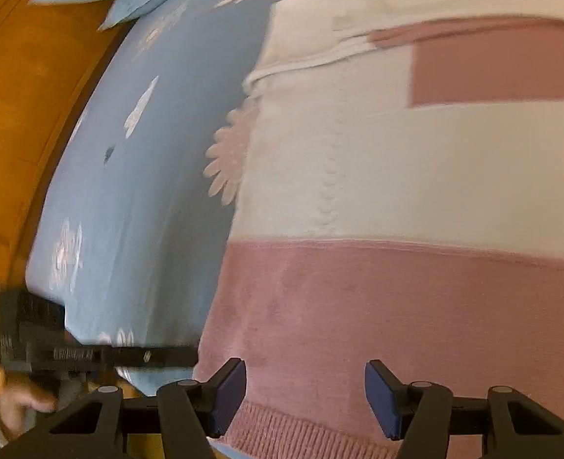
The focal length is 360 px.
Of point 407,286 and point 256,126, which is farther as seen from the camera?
point 256,126

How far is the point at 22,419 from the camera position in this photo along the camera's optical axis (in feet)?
0.804

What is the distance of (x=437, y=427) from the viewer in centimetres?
6.6

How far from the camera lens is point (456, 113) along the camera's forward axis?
8.76 inches

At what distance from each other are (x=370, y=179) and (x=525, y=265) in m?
0.121

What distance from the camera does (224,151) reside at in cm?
38.2

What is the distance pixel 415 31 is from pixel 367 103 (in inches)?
3.23

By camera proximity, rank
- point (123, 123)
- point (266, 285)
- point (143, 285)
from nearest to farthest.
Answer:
point (266, 285), point (143, 285), point (123, 123)

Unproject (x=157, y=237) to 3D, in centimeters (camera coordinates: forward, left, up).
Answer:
(41.6, 14.7, -0.7)

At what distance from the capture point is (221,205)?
355 mm

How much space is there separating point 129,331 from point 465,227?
0.375 meters

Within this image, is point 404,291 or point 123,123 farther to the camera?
point 123,123

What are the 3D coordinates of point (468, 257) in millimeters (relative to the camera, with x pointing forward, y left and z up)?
(190, -106, -13)

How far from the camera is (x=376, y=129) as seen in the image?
260mm

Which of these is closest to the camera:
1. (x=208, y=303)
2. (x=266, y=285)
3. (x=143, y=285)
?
(x=266, y=285)

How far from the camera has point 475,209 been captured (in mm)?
196

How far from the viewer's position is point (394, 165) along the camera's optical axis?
24.2 cm

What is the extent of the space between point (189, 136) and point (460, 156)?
0.339m

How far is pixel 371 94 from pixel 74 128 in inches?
40.30

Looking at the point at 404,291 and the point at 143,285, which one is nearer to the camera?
the point at 404,291

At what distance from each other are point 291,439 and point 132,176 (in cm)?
45.3

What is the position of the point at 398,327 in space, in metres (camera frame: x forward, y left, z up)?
(0.202, -0.069, -0.056)

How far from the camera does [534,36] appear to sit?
19.7 cm
